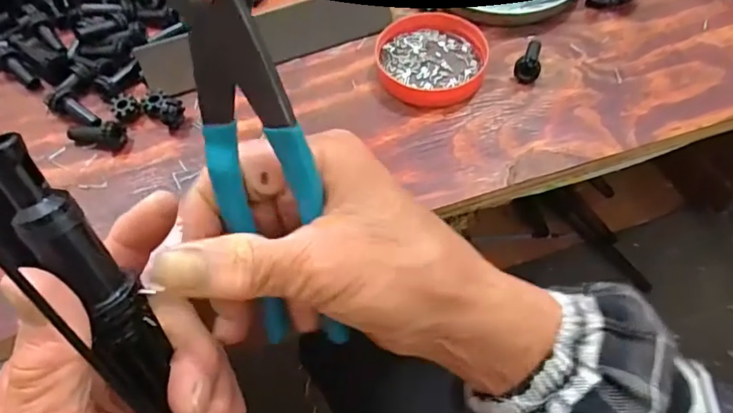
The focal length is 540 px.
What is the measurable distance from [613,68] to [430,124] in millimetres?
151

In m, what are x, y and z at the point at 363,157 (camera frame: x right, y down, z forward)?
(-0.001, -0.018, 0.205)

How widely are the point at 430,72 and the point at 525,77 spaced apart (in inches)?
2.71

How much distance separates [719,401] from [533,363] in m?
0.085

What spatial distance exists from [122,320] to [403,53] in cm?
29.5

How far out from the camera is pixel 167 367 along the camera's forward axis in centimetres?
19.9

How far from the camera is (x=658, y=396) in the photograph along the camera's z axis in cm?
18.9

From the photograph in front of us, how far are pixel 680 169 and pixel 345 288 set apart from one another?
1254 millimetres

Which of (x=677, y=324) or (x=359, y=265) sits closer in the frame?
(x=359, y=265)

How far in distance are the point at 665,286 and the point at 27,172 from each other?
50.51 inches

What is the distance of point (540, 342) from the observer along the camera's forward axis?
0.202 m

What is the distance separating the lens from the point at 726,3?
43.9 centimetres

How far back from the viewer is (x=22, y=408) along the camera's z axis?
0.537 feet

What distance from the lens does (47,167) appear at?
1.206 ft

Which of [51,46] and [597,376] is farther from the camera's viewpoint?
[51,46]

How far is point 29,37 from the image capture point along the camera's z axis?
431 mm

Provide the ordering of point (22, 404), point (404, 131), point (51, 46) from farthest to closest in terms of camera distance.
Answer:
point (51, 46), point (404, 131), point (22, 404)

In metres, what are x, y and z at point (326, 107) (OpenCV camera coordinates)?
(-0.028, -0.071, 0.389)

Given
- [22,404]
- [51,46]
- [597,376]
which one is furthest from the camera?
[51,46]

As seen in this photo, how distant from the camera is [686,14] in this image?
433mm

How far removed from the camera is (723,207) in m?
1.152

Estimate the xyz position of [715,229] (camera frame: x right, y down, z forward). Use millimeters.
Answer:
(758, 49, 1159)

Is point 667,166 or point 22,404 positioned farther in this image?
point 667,166
